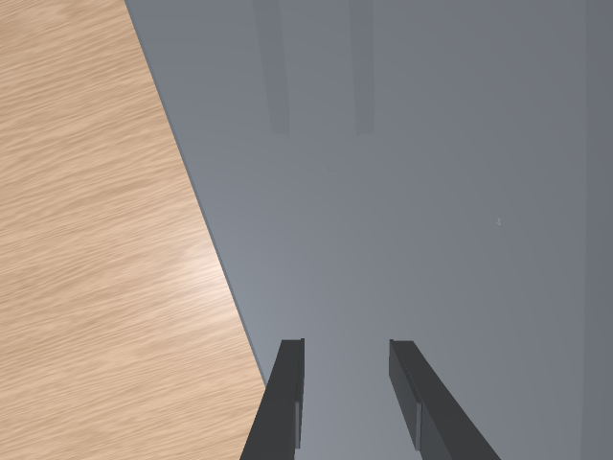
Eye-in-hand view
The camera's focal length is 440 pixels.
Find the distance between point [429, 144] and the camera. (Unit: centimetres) Approx. 19.6 centimetres
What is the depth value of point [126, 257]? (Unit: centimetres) Approx. 101.2 centimetres
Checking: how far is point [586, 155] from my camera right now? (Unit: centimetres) Approx. 19.5 centimetres
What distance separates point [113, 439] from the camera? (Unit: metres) Approx. 1.076 metres
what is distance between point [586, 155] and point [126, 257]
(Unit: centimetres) Approx. 98.2 centimetres
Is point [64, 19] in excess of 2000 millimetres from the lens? Nope
